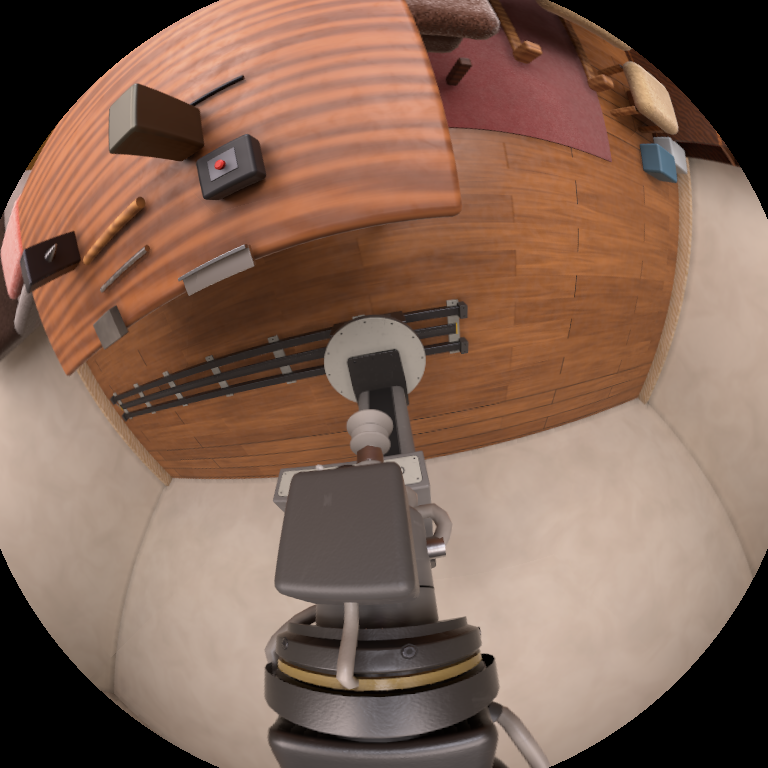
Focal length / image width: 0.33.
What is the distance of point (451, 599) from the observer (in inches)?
39.43

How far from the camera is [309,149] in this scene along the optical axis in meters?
0.254

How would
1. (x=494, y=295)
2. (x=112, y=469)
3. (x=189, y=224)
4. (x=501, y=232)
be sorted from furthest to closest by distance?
1. (x=112, y=469)
2. (x=494, y=295)
3. (x=501, y=232)
4. (x=189, y=224)

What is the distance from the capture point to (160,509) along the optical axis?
1663mm

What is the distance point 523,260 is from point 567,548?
66.65 inches

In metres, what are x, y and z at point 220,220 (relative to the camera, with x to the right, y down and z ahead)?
(-0.278, -0.278, 0.300)

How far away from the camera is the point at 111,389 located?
1291mm

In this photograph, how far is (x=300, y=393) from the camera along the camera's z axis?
1432 mm

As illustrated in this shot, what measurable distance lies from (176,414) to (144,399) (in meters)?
0.330

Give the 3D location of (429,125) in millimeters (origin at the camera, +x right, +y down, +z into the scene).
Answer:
(70, -400, 237)

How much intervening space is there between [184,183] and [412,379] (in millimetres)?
1051

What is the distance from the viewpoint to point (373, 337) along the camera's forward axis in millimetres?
985

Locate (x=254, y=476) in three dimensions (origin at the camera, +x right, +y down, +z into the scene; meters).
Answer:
(-1.150, 0.821, 1.930)

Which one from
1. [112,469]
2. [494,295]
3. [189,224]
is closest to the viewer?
[189,224]

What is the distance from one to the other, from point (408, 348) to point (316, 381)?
62.0cm

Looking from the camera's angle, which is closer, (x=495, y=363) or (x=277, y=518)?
(x=495, y=363)

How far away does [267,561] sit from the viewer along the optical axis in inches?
51.69

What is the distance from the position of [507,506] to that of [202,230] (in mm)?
1913

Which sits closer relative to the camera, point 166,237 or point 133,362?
point 166,237

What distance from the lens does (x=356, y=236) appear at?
962mm

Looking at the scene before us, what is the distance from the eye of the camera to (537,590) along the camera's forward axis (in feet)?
2.921

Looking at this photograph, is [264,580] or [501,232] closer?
[501,232]

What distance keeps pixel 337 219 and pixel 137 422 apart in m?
2.592
